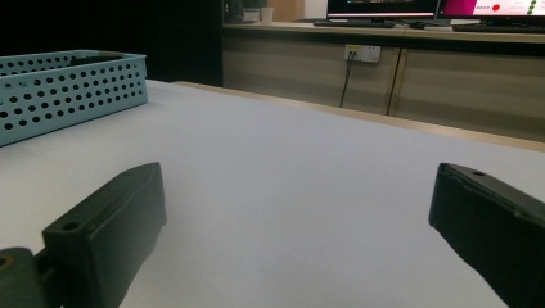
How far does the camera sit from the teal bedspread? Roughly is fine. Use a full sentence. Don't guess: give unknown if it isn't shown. unknown
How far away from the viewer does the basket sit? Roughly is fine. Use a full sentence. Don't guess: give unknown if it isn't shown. Relative to the camera, the basket sits at a depth of 394 millimetres.
